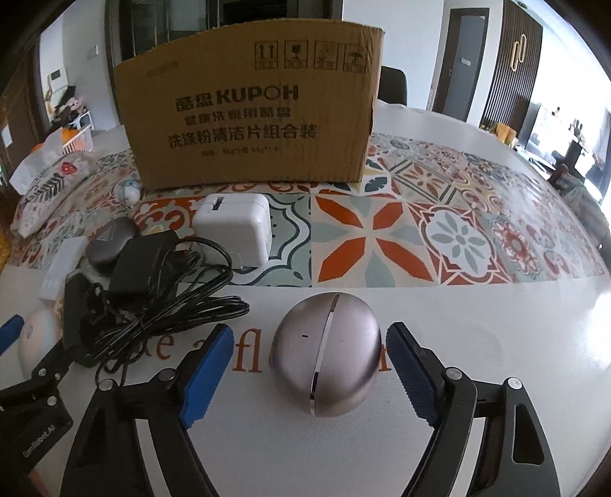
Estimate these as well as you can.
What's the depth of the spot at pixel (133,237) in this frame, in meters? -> 0.13 meters
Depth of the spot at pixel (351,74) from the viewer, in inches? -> 5 inches
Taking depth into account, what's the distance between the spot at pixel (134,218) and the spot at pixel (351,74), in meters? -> 0.23 meters
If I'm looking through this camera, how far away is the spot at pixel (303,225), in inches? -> 7 inches
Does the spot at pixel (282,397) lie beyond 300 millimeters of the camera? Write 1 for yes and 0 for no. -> 0
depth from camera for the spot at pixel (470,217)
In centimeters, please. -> 21 centimeters
